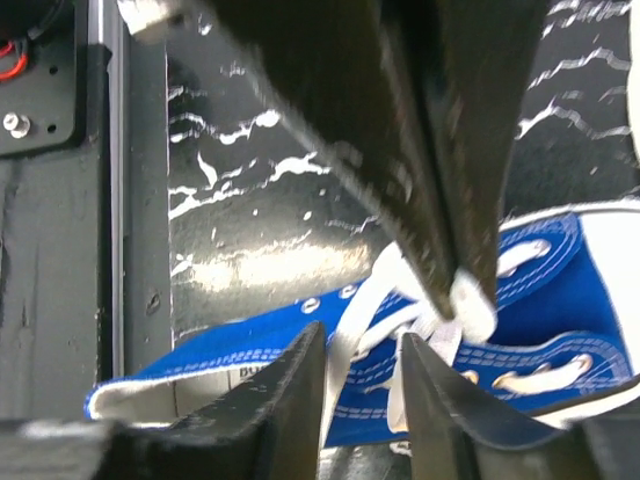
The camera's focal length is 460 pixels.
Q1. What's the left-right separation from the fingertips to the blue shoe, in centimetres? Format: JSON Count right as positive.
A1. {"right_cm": 9.9}

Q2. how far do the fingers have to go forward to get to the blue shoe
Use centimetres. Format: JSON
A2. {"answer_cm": 2.8}

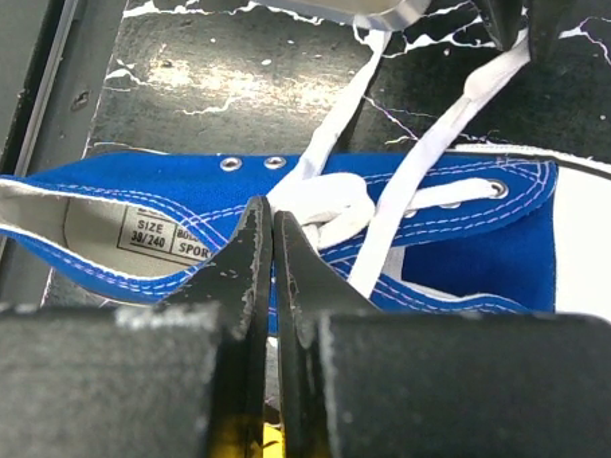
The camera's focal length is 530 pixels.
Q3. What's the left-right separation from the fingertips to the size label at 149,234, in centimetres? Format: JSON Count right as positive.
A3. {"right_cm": -5.5}

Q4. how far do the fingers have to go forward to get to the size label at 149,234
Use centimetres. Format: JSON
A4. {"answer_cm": 4.0}

